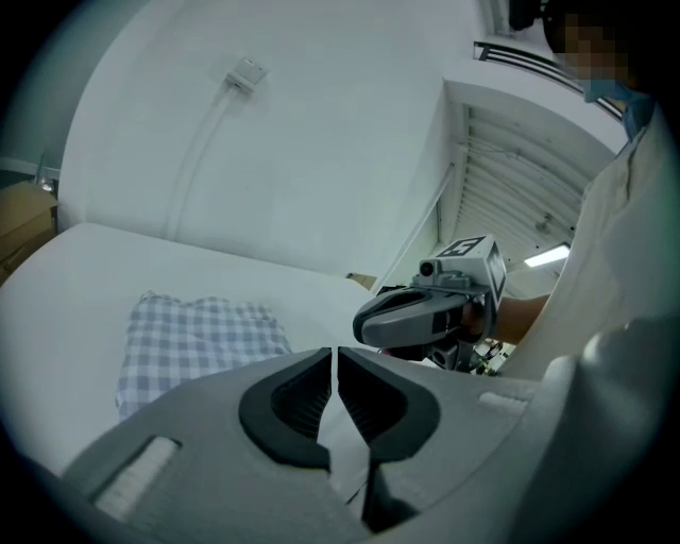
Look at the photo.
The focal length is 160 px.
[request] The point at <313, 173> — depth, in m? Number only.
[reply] 0.562
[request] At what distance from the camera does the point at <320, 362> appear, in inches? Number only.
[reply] 3.5
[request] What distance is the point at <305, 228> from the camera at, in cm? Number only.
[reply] 69.3
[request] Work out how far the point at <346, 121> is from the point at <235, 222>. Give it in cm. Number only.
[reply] 57.8
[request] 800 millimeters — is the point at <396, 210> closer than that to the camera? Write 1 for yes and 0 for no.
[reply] 0
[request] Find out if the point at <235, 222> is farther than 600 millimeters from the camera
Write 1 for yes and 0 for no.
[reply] 0
